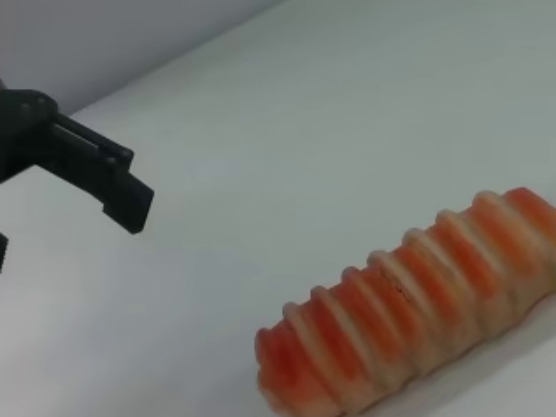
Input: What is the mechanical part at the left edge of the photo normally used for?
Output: It is normally used for gripping and picking up objects.
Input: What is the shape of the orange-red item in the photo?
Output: It is long and rounded, with raised ridges running across it.
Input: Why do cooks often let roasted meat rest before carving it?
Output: Resting helps the meat keep more of its juices when it is cut.
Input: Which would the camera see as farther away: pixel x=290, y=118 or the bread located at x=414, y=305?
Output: Pixel x=290, y=118
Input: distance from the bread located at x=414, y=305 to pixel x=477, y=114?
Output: 204 mm
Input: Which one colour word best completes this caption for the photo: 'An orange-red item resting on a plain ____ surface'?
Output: White
